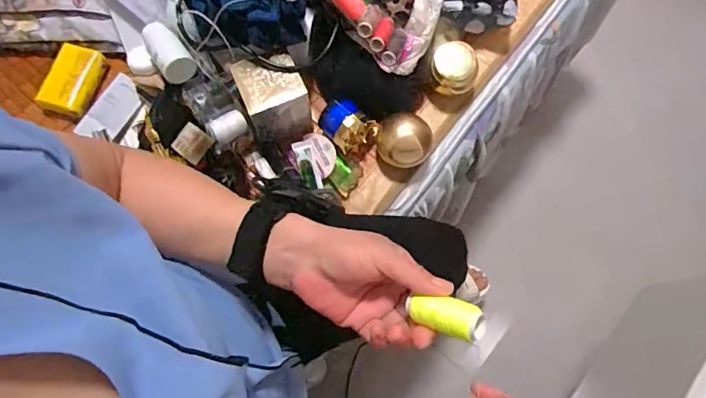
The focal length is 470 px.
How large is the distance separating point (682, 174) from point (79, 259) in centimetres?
168.1

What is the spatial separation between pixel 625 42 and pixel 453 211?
1.095 meters

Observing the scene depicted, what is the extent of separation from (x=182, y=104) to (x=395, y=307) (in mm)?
415

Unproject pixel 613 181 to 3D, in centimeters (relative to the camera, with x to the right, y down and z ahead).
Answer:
(87.4, -5.9, 157.1)

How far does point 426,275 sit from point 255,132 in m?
0.384

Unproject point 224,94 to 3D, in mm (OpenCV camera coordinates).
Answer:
(-170, -138, 619)

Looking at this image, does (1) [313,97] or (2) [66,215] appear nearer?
(2) [66,215]

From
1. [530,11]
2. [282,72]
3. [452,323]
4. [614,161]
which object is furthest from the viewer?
[614,161]

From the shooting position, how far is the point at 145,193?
376 millimetres

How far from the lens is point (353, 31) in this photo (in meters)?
0.622

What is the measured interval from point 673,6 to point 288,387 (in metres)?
1.641

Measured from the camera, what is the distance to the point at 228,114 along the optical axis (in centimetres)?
61.8

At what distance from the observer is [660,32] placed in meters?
1.453

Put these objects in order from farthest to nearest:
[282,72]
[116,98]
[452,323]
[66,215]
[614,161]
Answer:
1. [614,161]
2. [116,98]
3. [282,72]
4. [452,323]
5. [66,215]

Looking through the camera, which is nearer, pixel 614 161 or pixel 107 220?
pixel 107 220

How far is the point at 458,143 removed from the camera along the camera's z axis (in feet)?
2.268

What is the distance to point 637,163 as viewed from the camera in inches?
60.50

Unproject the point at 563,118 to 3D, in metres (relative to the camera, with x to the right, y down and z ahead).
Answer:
(0.625, -0.238, 1.389)

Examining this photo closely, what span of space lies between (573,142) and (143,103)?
4.867 feet

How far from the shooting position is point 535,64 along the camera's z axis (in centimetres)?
74.4

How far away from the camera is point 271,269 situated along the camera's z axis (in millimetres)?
346

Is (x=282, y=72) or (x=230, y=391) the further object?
(x=282, y=72)

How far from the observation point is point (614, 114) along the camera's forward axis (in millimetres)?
1578
